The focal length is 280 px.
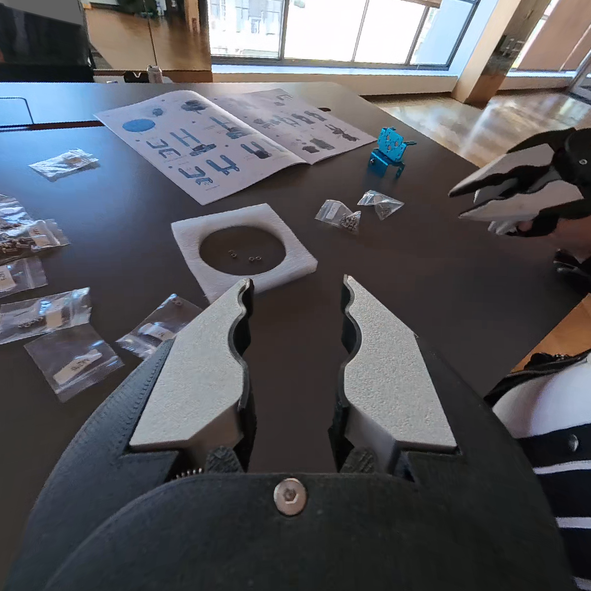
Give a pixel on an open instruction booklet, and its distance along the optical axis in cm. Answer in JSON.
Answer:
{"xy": [236, 143], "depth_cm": 44.1}

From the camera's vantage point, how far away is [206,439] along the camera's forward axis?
0.210 feet

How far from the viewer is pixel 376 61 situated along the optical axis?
14.054 feet

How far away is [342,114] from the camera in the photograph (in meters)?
0.635

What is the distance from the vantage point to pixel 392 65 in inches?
176.76

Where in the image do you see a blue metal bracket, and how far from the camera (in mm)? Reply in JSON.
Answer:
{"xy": [388, 154], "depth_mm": 458}

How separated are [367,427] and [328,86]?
0.904 metres

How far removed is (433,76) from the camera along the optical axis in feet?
15.530

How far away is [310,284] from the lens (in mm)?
291

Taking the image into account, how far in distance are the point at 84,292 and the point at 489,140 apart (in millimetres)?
5393

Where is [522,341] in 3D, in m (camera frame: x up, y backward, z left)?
(-0.051, -0.284, -0.239)

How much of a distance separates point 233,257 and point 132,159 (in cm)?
22.9

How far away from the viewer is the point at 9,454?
16.4cm

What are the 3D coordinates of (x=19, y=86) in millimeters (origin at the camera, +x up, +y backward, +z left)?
(338, -469, 448)

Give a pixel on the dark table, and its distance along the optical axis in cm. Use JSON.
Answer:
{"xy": [414, 278], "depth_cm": 32.2}

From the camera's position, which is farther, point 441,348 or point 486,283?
point 486,283

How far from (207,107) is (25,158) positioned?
0.914 ft

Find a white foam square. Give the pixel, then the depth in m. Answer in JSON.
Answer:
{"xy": [190, 232], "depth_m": 0.294}

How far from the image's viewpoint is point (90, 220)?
0.300 meters

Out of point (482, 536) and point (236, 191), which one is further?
point (236, 191)
